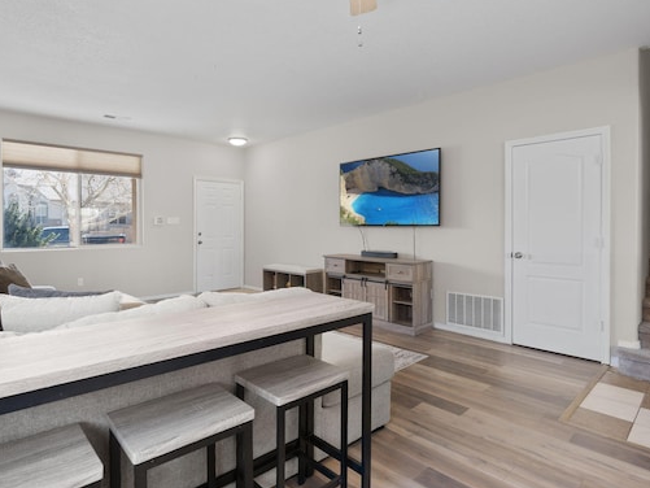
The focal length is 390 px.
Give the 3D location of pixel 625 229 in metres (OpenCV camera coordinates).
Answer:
(2.49, -0.13, 3.22)

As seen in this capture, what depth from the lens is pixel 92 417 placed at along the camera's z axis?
1304 mm

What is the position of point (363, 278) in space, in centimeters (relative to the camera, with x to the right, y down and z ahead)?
(46, 40, 462)

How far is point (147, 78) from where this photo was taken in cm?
375

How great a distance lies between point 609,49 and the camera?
3.16 m

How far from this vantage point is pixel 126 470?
139 centimetres

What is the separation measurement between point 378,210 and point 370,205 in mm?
143

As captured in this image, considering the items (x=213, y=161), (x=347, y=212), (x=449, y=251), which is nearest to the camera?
(x=449, y=251)

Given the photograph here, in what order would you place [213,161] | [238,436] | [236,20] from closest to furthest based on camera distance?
[238,436] < [236,20] < [213,161]

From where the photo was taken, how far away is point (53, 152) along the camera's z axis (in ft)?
17.3

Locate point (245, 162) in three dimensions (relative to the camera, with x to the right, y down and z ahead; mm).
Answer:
(-1453, -1497, 7208)

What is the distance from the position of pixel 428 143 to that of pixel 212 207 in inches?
156

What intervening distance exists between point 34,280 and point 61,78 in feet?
9.36

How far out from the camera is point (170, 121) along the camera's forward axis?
5311mm

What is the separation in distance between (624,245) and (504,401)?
175 centimetres

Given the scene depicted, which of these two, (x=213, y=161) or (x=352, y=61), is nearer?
(x=352, y=61)

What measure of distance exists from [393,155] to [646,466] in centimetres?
365

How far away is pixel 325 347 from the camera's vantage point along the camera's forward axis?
2.33 meters

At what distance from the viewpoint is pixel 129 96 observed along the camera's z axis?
4.27 meters

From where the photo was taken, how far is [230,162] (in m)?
7.07

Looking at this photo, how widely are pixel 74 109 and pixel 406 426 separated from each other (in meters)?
5.07

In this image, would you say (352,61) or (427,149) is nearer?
(352,61)

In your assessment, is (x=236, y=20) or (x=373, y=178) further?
(x=373, y=178)
